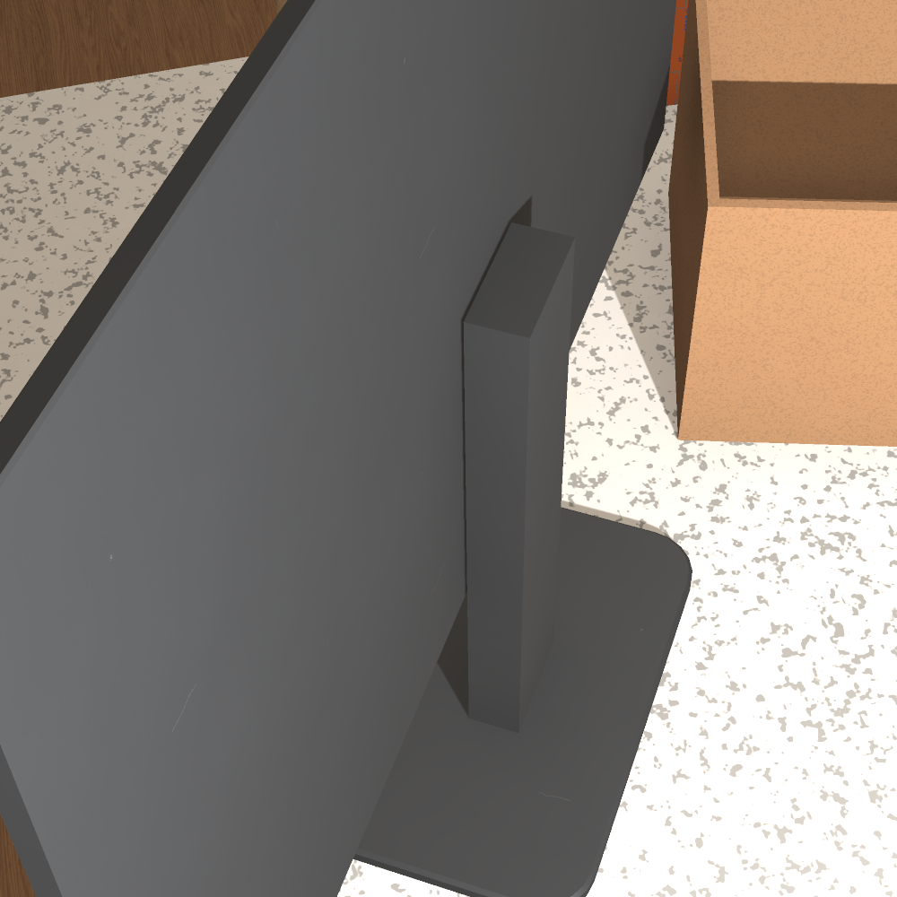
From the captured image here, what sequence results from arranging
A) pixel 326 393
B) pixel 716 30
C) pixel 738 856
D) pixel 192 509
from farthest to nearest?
pixel 716 30 > pixel 738 856 > pixel 326 393 > pixel 192 509

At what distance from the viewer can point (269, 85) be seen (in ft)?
1.34

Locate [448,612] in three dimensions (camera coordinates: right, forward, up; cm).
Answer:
(0.0, 74.4, -6.9)

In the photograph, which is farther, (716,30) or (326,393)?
(716,30)

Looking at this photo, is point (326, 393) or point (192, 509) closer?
point (192, 509)

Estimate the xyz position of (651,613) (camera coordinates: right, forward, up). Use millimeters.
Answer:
(101, 878, -82)

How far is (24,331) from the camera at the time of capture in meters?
1.02

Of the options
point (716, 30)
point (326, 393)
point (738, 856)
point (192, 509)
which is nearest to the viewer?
point (192, 509)

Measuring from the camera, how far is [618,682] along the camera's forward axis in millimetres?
853

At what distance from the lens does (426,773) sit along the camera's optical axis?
823 millimetres

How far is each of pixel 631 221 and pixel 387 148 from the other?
58.9 centimetres

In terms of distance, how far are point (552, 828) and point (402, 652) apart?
0.17 m

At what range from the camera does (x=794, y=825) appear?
814 mm

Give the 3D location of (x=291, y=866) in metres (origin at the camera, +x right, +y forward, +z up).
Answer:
(-0.053, 0.602, -0.142)

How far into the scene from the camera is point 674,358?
1.00m

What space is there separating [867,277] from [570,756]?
10.76 inches

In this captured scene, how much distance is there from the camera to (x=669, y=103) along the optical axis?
1.14 meters

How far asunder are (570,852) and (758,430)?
27.2cm

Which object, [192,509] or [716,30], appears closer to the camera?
[192,509]

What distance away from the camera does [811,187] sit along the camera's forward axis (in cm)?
107.5

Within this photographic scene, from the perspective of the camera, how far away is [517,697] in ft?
2.67

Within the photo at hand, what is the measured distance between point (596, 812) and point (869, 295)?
286 millimetres

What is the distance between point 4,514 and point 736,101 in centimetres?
76.8
